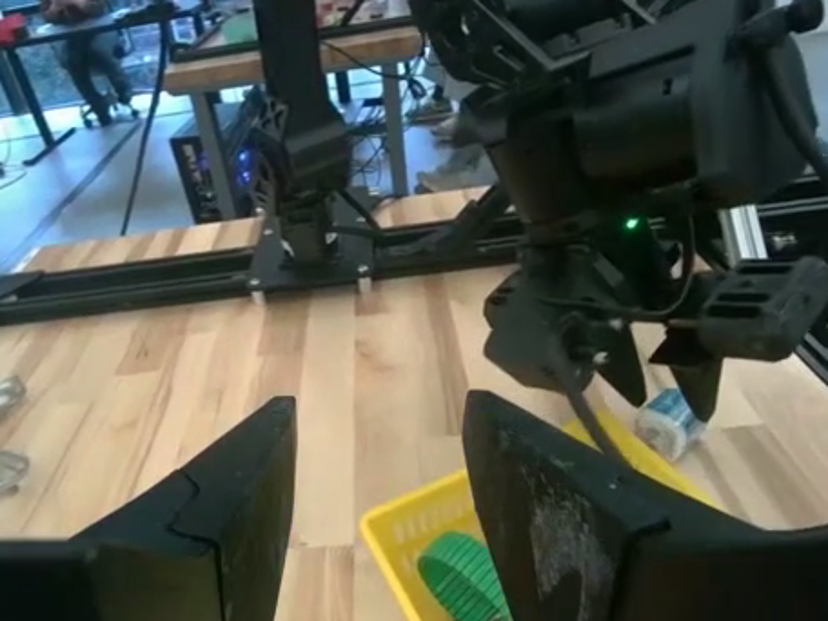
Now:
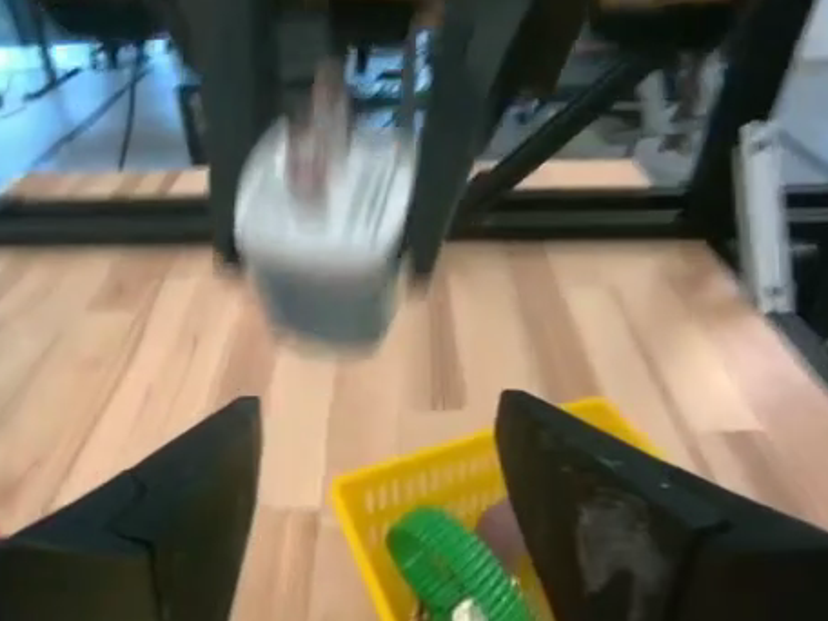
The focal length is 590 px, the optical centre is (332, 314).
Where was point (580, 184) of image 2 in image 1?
hidden
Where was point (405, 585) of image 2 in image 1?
[440, 608]
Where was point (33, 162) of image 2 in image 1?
[37, 227]
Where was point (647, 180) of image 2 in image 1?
hidden
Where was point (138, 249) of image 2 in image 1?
[156, 310]
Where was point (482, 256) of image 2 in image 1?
[481, 282]
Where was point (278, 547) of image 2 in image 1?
[319, 584]
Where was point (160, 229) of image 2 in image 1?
[174, 289]
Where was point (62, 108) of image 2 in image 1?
[61, 169]
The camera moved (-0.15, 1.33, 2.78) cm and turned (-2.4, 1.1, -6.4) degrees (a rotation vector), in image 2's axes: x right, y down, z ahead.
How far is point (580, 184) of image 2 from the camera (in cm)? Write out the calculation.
Same point in image 1: hidden, so can't triangulate
Depth: about 60.3 cm
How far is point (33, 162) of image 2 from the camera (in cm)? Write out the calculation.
Same point in image 1: (37, 227)
Lens distortion: small
Without the rotation = (37, 227) rotated by (2.4, -1.1, 6.4) degrees = (33, 167)
Parallax in y = 167 - 162 = 5 px, too small to triangulate
Depth: about 311.2 cm
